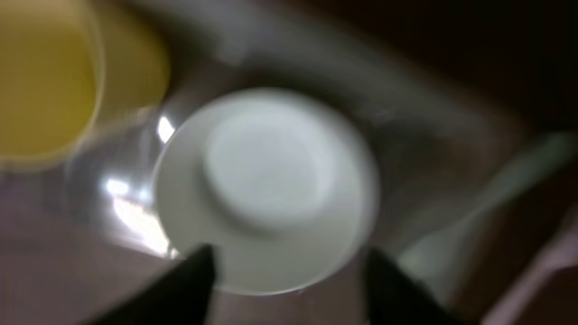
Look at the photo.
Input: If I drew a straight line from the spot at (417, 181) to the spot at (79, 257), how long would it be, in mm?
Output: Around 262 millimetres, point to point.
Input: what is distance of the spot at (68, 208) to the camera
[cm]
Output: About 21.0 centimetres.
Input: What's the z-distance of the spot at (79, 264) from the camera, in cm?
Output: Its depth is about 22.3 centimetres.
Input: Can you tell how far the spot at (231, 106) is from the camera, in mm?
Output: About 193 millimetres.
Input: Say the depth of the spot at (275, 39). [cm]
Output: About 18.4 centimetres.
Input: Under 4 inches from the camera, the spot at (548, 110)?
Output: No.
